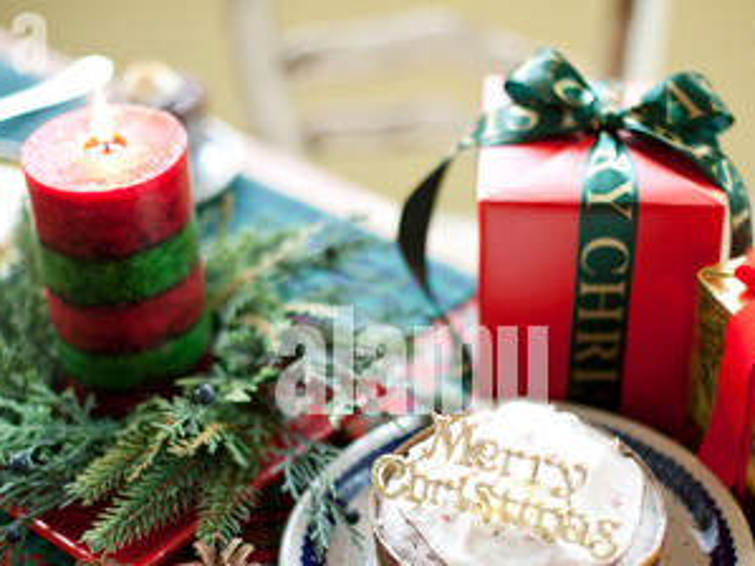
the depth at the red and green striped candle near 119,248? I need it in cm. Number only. 95.0
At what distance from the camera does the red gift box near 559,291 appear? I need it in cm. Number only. 99.0
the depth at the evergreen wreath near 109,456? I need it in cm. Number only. 95.2
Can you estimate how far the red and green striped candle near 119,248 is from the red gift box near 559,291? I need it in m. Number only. 0.230
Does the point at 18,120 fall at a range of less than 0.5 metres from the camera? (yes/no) no
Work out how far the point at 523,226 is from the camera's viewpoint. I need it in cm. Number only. 96.4
